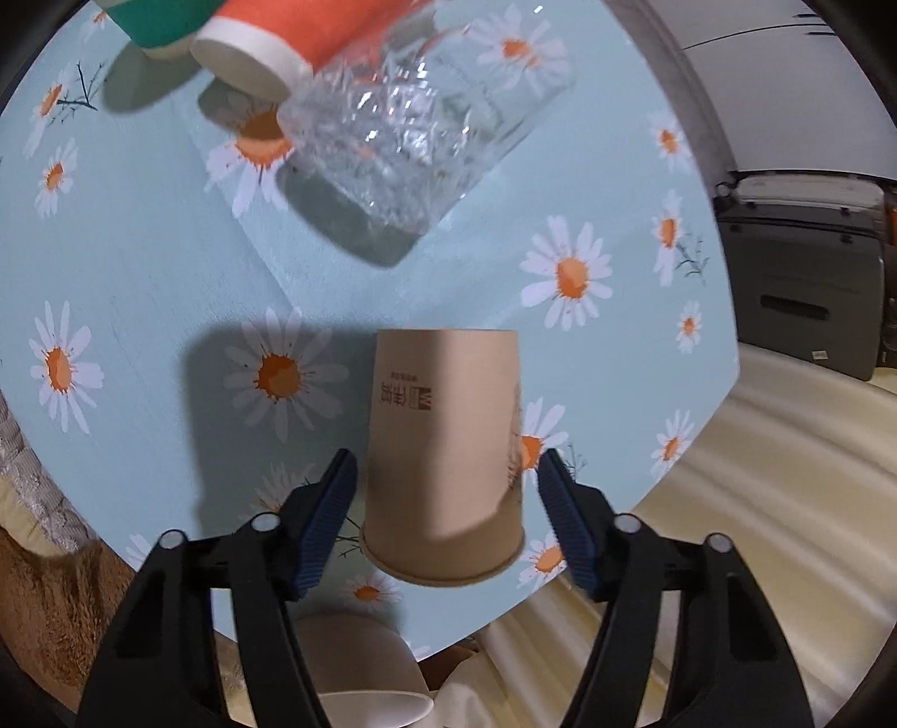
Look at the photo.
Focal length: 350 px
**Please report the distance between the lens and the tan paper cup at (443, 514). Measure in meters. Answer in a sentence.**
The z-distance from the camera to the tan paper cup at (443, 514) is 0.10 meters.

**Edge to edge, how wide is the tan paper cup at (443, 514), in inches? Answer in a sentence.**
Measured across, the tan paper cup at (443, 514) comes to 2 inches.

